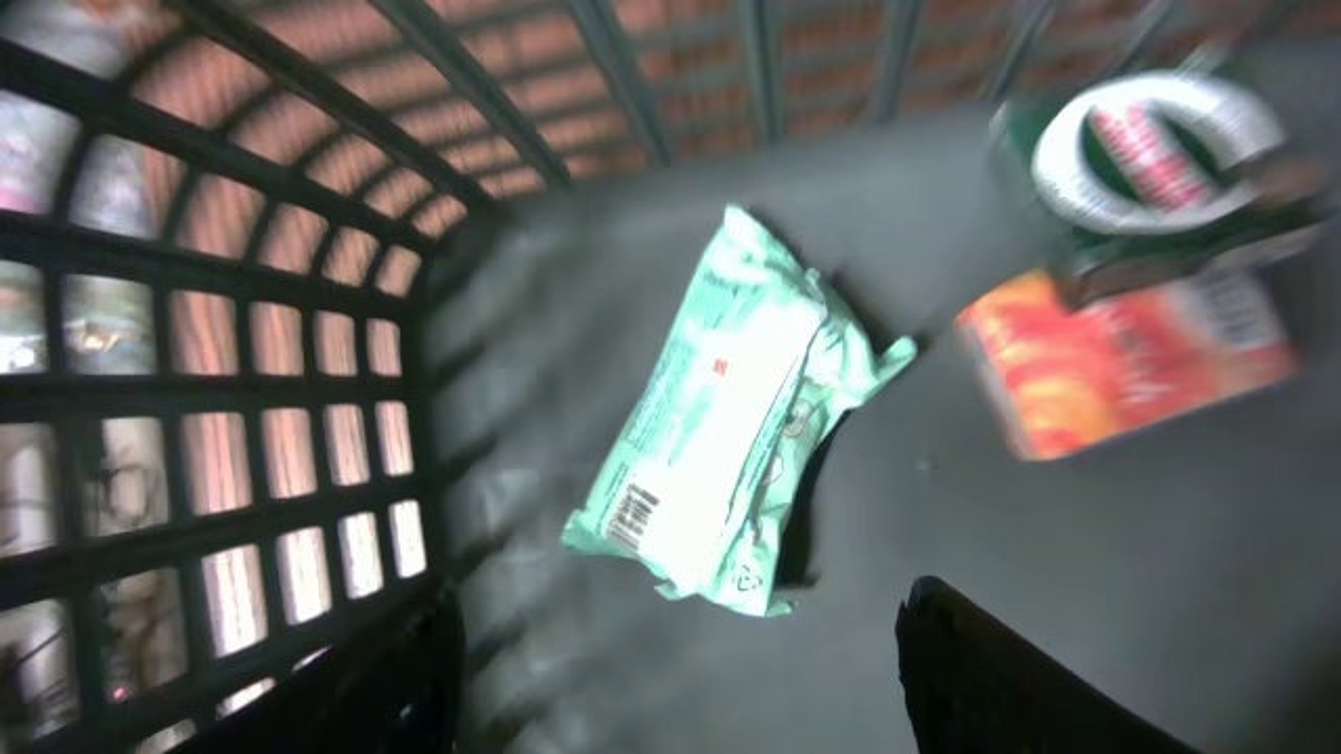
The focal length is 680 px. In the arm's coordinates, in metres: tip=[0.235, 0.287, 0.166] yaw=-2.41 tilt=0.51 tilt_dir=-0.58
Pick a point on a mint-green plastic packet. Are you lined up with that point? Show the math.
Mint-green plastic packet: at (721, 409)
Spot straight below the gripper: (726, 501)
Error right in the picture ≈ -0.002 m
Error up in the picture ≈ 0.027 m
Picture right, in the arm's axes = (cos(yaw), sin(yaw)) = (cos(-2.41), sin(-2.41)) = (-0.744, -0.668)
Picture up, in the arm's axes = (-sin(yaw), cos(yaw)) = (0.668, -0.744)
Move = error right × picture right + error up × picture up = -0.002 × (-0.744, -0.668) + 0.027 × (0.668, -0.744) = (0.020, -0.019) m
Target = tip + move = (0.235, 0.287) + (0.020, -0.019) = (0.255, 0.268) m
Length of the move = √(0.020² + (-0.019)²) = 0.028 m
Lined up (within 0.02 m)? 0.028 ≥ 0.02, so no
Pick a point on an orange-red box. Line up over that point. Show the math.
Orange-red box: at (1134, 367)
Spot straight below the gripper: (726, 501)
Error right in the picture ≈ 0.116 m
Error up in the picture ≈ 0.041 m
Picture right, in the arm's axes = (cos(yaw), sin(yaw)) = (cos(-2.41), sin(-2.41)) = (-0.744, -0.668)
Picture up, in the arm's axes = (-sin(yaw), cos(yaw)) = (0.668, -0.744)
Move = error right × picture right + error up × picture up = 0.116 × (-0.744, -0.668) + 0.041 × (0.668, -0.744) = (-0.059, -0.108) m
Target = tip + move = (0.235, 0.287) + (-0.059, -0.108) = (0.176, 0.179) m
Length of the move = √((-0.059)² + (-0.108)²) = 0.123 m
Lined up already (within 0.02 m)? 0.123 ≥ 0.02, so no
